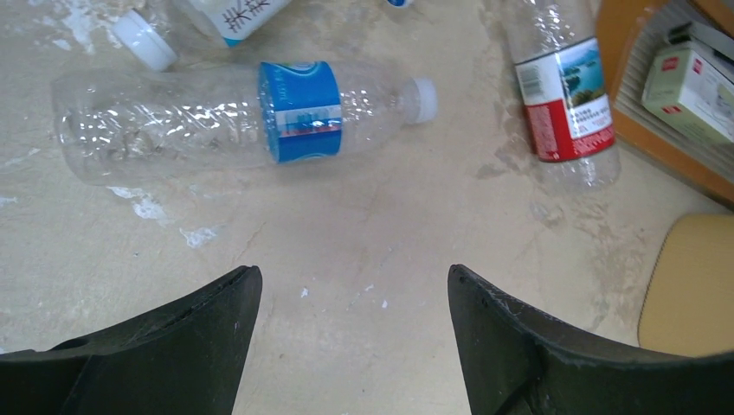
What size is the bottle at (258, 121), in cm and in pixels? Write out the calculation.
Actual size ≈ 24.0 cm
Opposite edges: (55, 130), (436, 114)
Size in the image = √((436 − 55)² + (130 − 114)²) = 381 px
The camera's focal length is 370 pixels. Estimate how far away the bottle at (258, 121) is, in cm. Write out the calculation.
Distance from the camera = focal length × actual size / size in the image = 370 × 24.0 / 381 = 23.3 cm
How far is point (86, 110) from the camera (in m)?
0.221
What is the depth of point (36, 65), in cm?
21.3
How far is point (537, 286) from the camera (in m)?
0.386
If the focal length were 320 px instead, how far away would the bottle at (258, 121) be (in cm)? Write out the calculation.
Distance from the camera = focal length × actual size / size in the image = 320 × 24.0 / 381 = 20.2 cm
